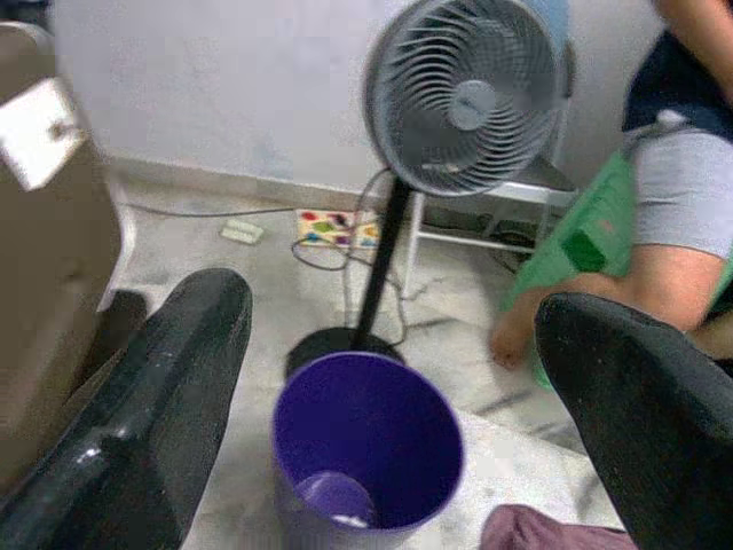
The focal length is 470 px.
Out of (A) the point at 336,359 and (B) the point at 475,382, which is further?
(B) the point at 475,382

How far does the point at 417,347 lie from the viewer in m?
1.173

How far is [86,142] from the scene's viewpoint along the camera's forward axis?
381 millimetres

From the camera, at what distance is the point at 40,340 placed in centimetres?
31.4

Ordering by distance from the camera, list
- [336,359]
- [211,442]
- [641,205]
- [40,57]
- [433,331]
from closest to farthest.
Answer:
[211,442] → [40,57] → [336,359] → [641,205] → [433,331]

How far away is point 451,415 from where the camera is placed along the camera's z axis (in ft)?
2.285

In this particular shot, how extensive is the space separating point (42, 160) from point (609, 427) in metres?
0.376

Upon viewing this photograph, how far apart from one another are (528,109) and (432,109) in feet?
0.436

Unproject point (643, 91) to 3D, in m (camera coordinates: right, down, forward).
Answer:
(0.544, -0.367, 0.925)

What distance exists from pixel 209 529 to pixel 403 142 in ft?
2.264

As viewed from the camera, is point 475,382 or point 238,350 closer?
point 238,350

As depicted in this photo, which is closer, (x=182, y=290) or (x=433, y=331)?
(x=182, y=290)

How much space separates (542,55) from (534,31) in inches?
1.23

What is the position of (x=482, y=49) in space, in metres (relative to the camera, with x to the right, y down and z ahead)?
(0.137, -0.274, 0.566)

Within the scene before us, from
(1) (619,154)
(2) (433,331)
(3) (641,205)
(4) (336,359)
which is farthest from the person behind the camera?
(2) (433,331)

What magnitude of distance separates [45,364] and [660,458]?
36.3 centimetres

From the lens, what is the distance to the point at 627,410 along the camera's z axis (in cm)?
7.4

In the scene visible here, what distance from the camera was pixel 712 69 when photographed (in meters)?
0.793

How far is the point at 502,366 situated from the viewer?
1197 mm

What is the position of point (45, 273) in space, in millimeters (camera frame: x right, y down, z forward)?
(-224, -1, 320)

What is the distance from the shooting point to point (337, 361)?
0.722 metres

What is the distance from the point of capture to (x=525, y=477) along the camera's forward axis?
97.2 cm

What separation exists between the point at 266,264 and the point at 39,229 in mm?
950
